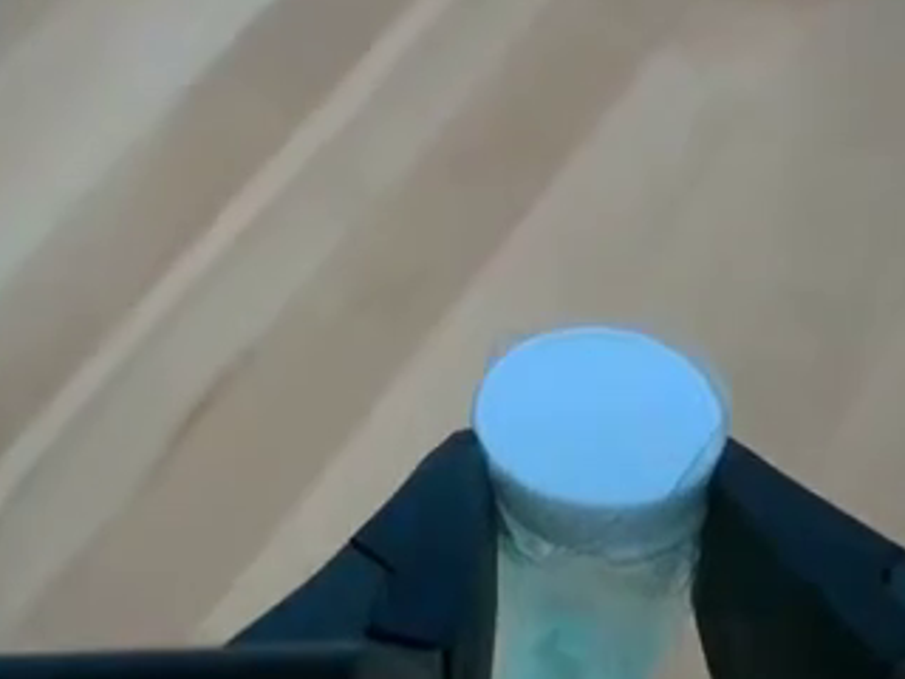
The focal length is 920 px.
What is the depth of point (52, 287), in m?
0.34
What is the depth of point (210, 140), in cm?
36.0
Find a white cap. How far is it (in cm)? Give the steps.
Location: (598, 403)
Edges: (476, 401), (711, 474)
Apparent size = sqrt((711 - 476)^2 + (474 - 401)^2) = 246 px
Actual size: about 2.6 cm
Depth = focal length * actual size / apparent size = 920 * 2.6 / 246 = 9.7 cm
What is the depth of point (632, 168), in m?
0.36
